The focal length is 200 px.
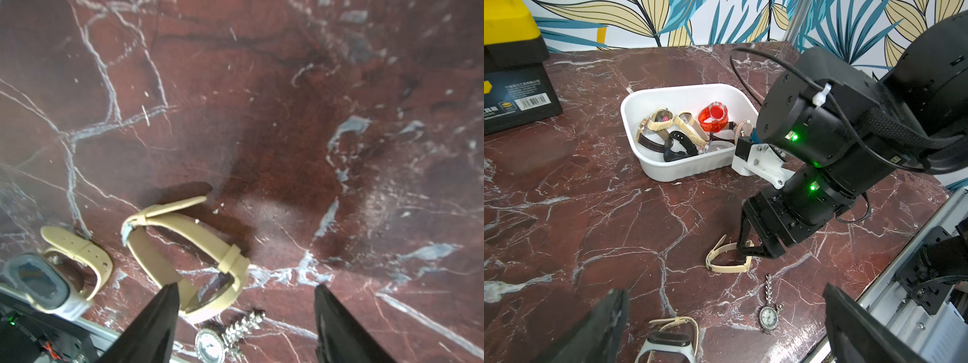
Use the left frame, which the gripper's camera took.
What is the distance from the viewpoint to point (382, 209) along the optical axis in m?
0.088

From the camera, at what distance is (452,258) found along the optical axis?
0.287 ft

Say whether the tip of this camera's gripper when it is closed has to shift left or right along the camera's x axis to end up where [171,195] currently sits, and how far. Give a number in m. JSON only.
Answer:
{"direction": "left", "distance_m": 0.042}

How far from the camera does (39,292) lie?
144 millimetres

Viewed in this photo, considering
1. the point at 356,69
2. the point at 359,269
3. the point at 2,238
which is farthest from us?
the point at 2,238

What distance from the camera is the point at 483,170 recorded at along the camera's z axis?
2.85 inches

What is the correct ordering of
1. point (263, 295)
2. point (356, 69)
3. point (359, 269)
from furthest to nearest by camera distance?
point (263, 295) > point (359, 269) > point (356, 69)

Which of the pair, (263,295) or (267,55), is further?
(263,295)

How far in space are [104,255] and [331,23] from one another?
0.198 m

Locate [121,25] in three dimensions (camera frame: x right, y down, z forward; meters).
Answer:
(-0.054, -0.065, 0.090)

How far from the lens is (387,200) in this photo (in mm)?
86

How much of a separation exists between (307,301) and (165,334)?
3.16 inches

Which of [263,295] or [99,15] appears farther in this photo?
[263,295]

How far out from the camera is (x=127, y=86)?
0.101m

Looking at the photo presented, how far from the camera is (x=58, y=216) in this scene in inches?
6.53

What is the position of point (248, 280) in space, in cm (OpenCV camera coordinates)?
(0.4, 5.8, 13.0)

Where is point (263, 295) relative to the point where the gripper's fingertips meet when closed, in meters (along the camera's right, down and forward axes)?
(0.013, 0.018, 0.035)

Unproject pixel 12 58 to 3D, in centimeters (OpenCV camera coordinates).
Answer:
(-13.1, -6.6, 11.5)

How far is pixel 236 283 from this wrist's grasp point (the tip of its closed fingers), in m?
0.006

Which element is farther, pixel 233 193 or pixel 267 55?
pixel 233 193

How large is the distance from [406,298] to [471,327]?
30mm

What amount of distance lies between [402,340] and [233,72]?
0.156 meters

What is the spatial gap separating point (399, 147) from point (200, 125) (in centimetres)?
8.3

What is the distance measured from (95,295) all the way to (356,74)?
0.267m

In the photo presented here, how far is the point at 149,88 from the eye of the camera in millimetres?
98

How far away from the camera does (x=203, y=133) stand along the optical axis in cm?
9.9

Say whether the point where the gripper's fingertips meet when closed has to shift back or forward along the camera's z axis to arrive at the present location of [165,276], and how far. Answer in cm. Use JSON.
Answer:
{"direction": "forward", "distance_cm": 2.4}
